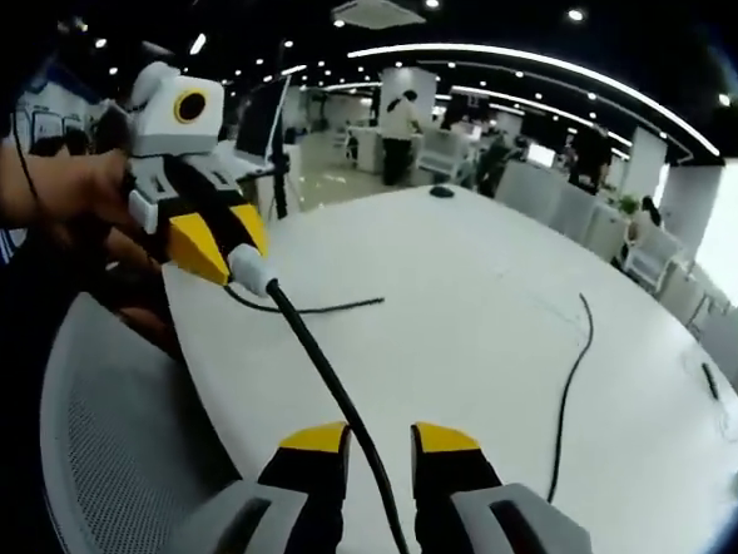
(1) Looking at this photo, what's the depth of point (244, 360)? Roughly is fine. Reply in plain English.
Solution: 310 millimeters.
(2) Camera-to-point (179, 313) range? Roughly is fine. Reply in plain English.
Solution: Depth: 360 millimeters.
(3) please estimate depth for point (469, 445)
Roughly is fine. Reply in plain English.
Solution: Its depth is about 76 millimeters.
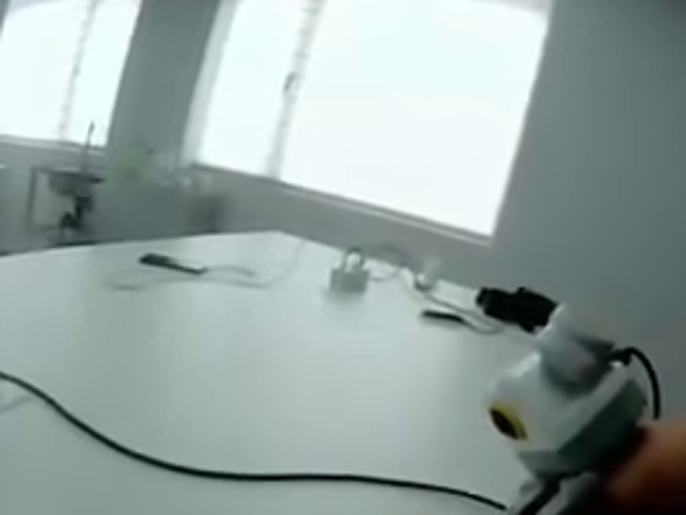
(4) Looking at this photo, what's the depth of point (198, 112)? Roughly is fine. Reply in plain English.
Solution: 3034 millimeters.
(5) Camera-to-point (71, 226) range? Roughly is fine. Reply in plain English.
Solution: Depth: 3087 millimeters.
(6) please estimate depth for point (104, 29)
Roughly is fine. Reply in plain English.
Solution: Its depth is about 3353 millimeters.
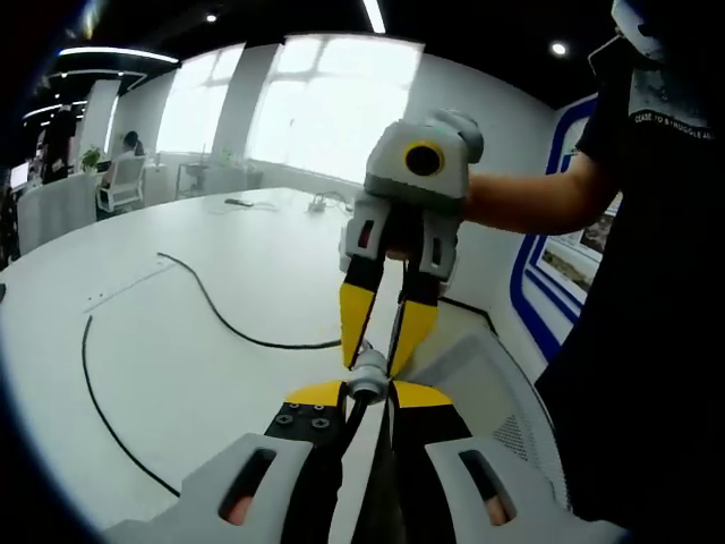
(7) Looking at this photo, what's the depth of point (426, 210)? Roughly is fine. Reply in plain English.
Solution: 184 millimeters.
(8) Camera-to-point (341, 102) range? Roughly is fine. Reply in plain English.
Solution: Depth: 2086 millimeters.
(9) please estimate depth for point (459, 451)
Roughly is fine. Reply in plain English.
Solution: Its depth is about 54 millimeters.
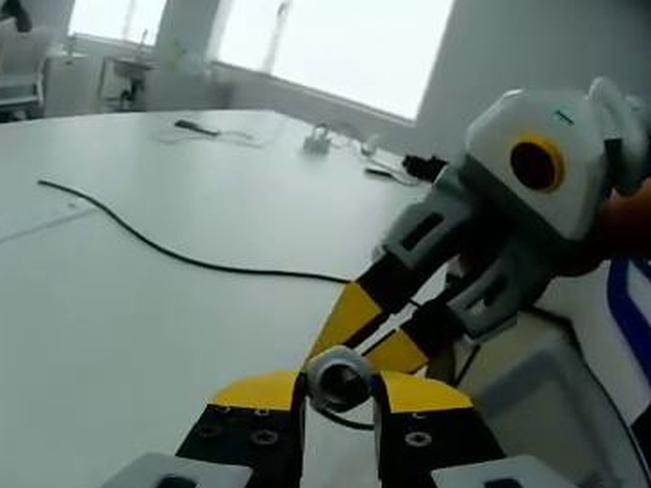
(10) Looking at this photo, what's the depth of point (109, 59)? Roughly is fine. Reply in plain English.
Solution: 2671 millimeters.
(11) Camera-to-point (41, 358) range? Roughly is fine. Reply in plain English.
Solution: Depth: 287 millimeters.
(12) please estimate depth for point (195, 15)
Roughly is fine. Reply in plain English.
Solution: Its depth is about 2637 millimeters.
